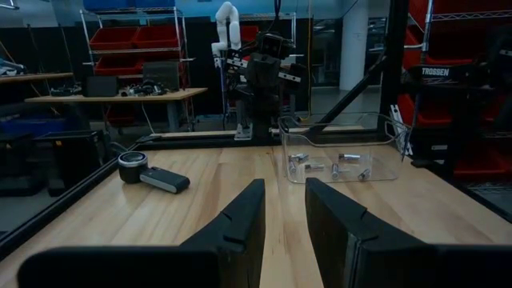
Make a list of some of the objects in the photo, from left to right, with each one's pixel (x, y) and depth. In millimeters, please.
1. red plastic bin: [113, 66]; 3460 mm
2. red plastic bin: [122, 38]; 3439 mm
3. black handheld device: [134, 168]; 537 mm
4. red plastic bin: [159, 36]; 3433 mm
5. wooden desk: [171, 98]; 2458 mm
6. silver metal cylinder: [335, 170]; 569 mm
7. silver metal cylinder: [354, 158]; 620 mm
8. silver metal cylinder: [365, 174]; 532 mm
9. clear plastic bin: [366, 146]; 719 mm
10. wooden desk: [419, 203]; 438 mm
11. red plastic bin: [434, 111]; 1518 mm
12. red plastic bin: [443, 50]; 1449 mm
13. metal wire shelf: [475, 15]; 1322 mm
14. red plastic bin: [479, 162]; 1643 mm

